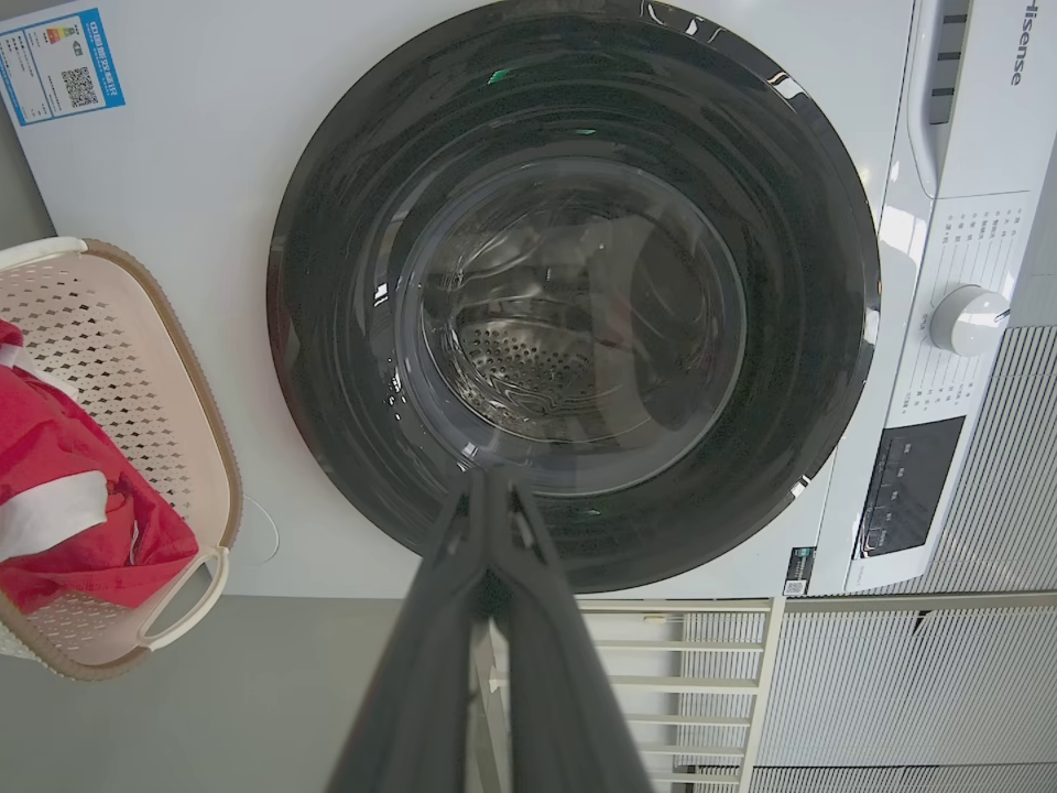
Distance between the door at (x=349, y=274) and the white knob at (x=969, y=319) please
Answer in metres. 0.461 metres.
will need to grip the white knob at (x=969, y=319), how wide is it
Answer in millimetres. 51 millimetres.
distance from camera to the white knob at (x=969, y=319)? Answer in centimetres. 38.1 centimetres.
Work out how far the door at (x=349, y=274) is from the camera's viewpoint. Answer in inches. 16.0 inches.
